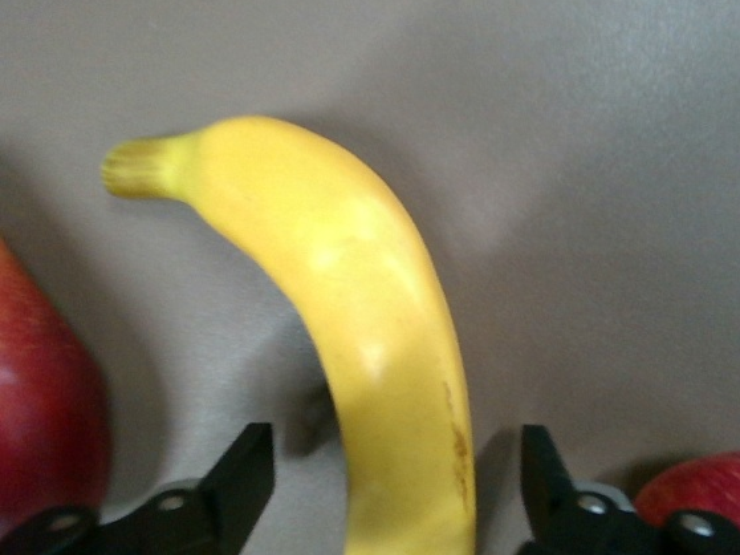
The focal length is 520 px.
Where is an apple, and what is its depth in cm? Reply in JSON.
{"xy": [55, 405], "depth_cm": 12.7}
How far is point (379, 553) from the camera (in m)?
0.124
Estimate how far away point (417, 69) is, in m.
0.153
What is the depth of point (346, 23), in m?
0.153
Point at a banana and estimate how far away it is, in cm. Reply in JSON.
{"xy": [293, 199], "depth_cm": 12.2}
